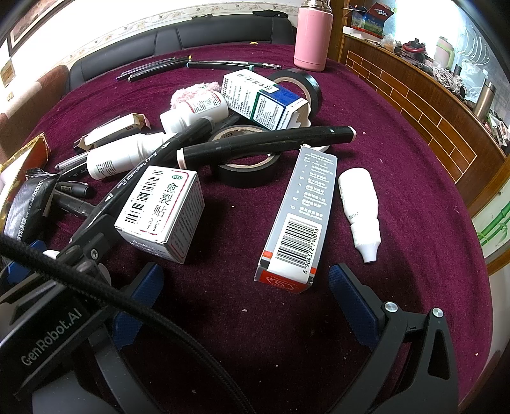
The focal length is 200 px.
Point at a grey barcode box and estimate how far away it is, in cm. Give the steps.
Position in the image: (300, 220)
Edges: (277, 212), (327, 227)
Apparent span = sqrt((327 - 277)**2 + (227 - 212)**2) = 52 px
Real span ~ 2.7 cm
Depth = focal length * real span / apparent span = 200 * 2.7 / 52 = 10.4 cm
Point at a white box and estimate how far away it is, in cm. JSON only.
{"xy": [163, 210], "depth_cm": 9.2}
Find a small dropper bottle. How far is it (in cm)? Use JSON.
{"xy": [360, 207], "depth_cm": 11.1}
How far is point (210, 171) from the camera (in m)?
0.151
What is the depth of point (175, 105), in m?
0.164
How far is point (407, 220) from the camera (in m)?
0.126
